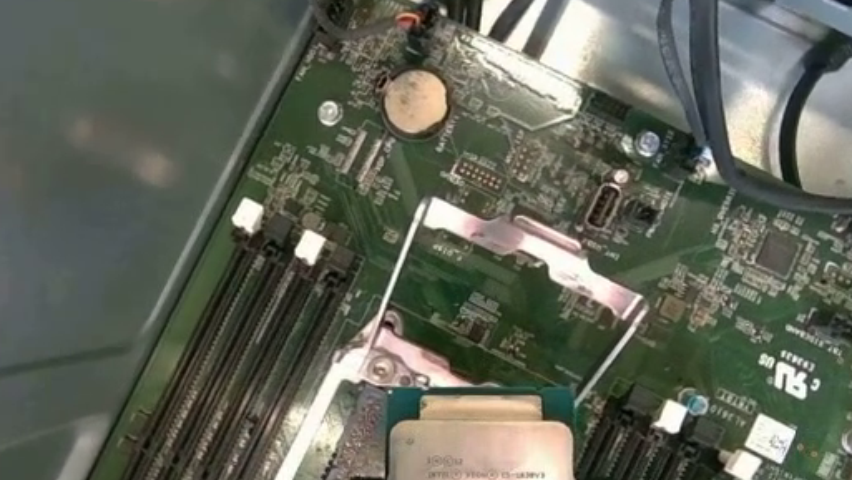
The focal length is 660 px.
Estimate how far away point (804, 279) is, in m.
0.21
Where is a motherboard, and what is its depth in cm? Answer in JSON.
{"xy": [779, 394], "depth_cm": 20.4}
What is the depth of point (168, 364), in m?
0.20
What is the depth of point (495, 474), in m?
0.15
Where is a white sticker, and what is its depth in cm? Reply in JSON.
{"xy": [769, 439], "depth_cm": 20.3}
